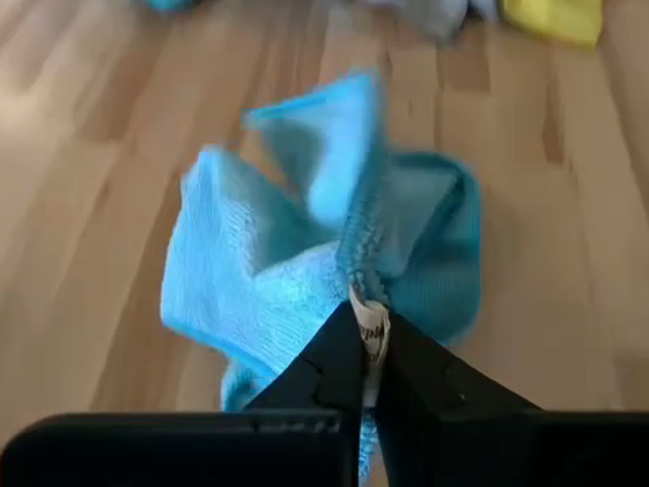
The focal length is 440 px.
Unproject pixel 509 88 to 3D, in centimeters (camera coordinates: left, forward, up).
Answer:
(-14.0, 33.0, 11.8)

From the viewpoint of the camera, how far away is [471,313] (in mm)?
229

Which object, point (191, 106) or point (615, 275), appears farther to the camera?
point (191, 106)

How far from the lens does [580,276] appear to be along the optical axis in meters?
0.25

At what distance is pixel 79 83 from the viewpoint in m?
0.34

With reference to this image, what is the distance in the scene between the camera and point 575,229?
267 millimetres

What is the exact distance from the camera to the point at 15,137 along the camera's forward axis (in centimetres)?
31.7

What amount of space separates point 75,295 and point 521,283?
25.9cm

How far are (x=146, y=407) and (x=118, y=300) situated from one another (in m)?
0.07

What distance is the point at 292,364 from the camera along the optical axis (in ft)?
0.23

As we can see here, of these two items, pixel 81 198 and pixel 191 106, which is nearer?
pixel 81 198

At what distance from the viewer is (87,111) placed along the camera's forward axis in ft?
1.08

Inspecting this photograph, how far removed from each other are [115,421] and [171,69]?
366 millimetres

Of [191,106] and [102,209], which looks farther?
[191,106]

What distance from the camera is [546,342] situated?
232 millimetres

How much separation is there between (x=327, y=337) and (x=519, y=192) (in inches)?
9.50

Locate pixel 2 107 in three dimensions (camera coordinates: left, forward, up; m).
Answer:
(0.245, 0.333, 0.103)

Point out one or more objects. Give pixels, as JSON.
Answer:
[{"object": "light blue towel", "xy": [313, 271]}]
